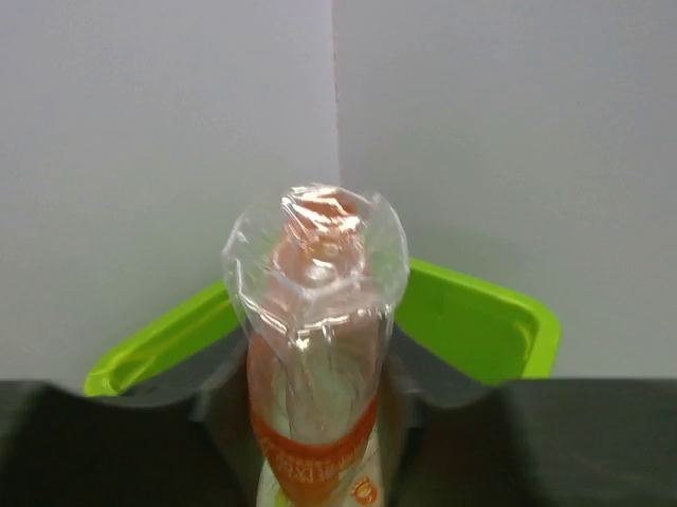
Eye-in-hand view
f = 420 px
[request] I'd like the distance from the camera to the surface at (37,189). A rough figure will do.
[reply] 0.30 meters
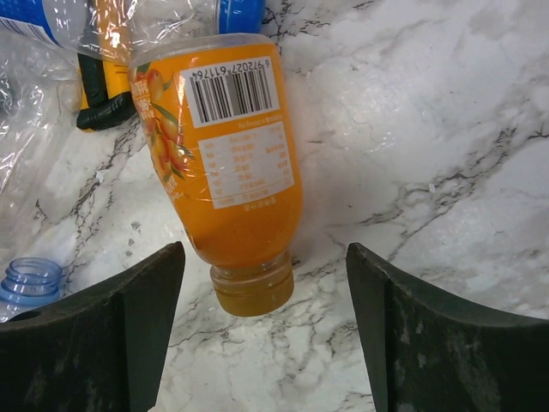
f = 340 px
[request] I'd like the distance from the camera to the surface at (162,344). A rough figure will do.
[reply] 0.12 meters
